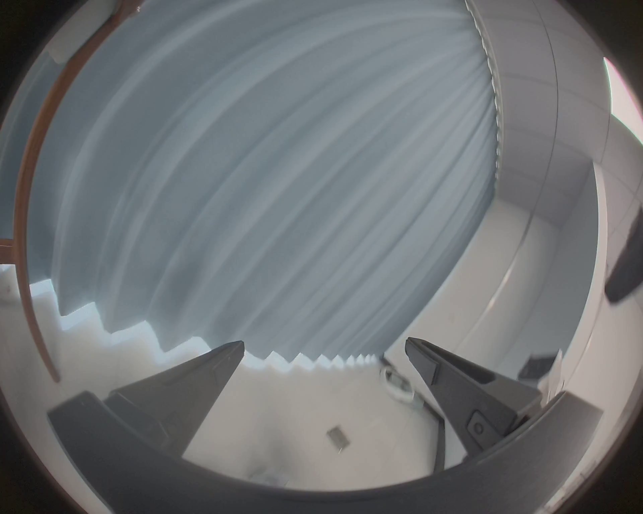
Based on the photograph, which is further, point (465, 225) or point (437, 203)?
point (465, 225)

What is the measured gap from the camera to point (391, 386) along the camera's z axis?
1.319 metres

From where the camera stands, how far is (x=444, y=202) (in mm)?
896

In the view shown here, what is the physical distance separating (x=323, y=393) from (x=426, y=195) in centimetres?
119.7

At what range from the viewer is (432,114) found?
535mm

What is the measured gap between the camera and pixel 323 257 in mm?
640

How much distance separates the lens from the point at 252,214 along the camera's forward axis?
1.279 ft

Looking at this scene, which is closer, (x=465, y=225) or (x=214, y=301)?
(x=214, y=301)

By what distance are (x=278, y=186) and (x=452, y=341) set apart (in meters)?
2.212

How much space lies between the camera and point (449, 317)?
1634 millimetres

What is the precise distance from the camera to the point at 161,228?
0.301 metres

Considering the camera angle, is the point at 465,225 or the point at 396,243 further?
the point at 465,225

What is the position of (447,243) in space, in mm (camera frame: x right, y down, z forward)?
(1012, -111, 1201)

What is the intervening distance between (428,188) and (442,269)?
3.539 ft

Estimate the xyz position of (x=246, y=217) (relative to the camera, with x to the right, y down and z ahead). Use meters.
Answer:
(-0.176, -0.095, 0.388)

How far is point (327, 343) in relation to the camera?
3.315ft

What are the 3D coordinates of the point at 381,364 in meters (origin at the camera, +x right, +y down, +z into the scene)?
(0.724, 1.286, 1.825)

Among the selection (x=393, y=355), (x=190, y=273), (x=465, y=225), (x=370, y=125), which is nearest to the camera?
(x=190, y=273)

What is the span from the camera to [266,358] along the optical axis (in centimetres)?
78.9

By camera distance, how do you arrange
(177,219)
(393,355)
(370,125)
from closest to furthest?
1. (177,219)
2. (370,125)
3. (393,355)

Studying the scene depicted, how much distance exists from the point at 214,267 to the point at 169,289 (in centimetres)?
16.6

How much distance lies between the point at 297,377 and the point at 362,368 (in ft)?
2.882

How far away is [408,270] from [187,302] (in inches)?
43.96
